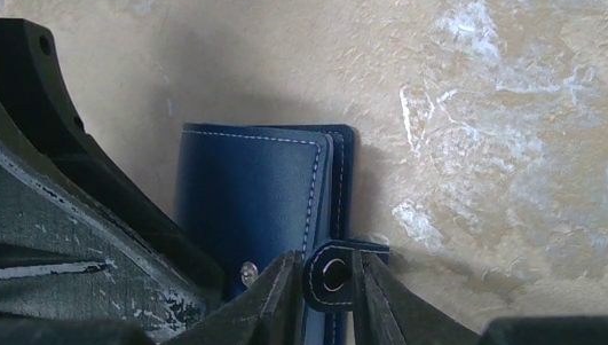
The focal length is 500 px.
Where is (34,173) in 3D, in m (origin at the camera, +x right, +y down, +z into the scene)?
(-0.074, 0.000, 0.140)

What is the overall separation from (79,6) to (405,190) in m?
0.207

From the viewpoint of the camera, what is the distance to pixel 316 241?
16.7 cm

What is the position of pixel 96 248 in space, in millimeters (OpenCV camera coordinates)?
(-60, 22, 148)

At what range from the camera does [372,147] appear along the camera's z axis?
0.602 feet

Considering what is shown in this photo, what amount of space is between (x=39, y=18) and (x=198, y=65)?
12.6 cm

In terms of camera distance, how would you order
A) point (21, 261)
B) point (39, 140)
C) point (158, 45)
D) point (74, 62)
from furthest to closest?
point (74, 62) → point (158, 45) → point (39, 140) → point (21, 261)

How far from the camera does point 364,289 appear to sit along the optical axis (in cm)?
11.7

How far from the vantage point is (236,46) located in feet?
0.712

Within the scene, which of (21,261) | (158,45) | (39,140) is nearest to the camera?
(21,261)

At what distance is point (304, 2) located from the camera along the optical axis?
0.202 meters

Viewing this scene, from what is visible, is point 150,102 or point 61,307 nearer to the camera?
point 61,307

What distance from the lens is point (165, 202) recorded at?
0.231m

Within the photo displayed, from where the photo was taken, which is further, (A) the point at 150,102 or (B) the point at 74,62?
(B) the point at 74,62

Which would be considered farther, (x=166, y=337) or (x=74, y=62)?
(x=74, y=62)

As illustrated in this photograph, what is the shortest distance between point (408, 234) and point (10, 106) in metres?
0.143

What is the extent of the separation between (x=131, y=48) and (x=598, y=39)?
20.6 centimetres

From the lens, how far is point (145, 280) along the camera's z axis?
0.493 ft

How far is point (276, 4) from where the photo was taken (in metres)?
0.208

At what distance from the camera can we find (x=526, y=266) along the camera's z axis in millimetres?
155

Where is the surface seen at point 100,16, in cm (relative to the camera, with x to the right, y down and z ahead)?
(-10.6, -8.2, 26.3)

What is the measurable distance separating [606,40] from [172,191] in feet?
0.595

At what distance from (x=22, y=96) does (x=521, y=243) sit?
173 millimetres
